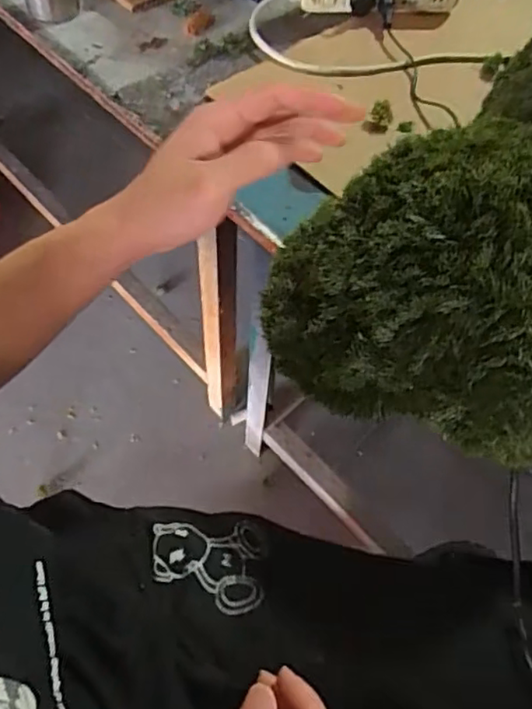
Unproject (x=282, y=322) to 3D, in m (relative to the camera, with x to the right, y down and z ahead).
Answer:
(0.013, -0.025, 0.464)

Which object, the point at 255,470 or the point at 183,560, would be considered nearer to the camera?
the point at 183,560

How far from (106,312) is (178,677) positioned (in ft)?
3.372

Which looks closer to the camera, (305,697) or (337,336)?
(305,697)

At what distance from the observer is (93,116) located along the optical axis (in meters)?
1.673

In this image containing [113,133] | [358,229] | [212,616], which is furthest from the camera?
[113,133]

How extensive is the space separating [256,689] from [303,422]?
928 mm

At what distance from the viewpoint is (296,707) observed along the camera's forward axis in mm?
332

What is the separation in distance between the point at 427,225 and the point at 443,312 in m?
0.058

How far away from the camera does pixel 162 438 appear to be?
126.1cm

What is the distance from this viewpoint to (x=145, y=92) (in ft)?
2.201

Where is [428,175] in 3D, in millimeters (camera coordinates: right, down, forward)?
(109, -120, 396)

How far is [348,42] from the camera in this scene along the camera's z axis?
0.729 meters

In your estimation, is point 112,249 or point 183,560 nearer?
point 112,249

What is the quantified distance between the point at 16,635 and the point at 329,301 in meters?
0.274

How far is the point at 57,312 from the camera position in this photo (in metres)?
0.405

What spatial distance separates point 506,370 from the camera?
0.372 m

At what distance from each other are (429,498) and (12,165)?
123.9 centimetres

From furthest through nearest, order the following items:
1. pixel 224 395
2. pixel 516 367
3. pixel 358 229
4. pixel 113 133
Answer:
pixel 113 133 > pixel 224 395 > pixel 358 229 > pixel 516 367

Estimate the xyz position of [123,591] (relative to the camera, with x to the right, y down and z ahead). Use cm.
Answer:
(-9.7, 16.0, 44.2)

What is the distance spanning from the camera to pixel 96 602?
0.424 meters

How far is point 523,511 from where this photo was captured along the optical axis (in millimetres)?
1251

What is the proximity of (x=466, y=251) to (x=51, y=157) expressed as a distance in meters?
1.682
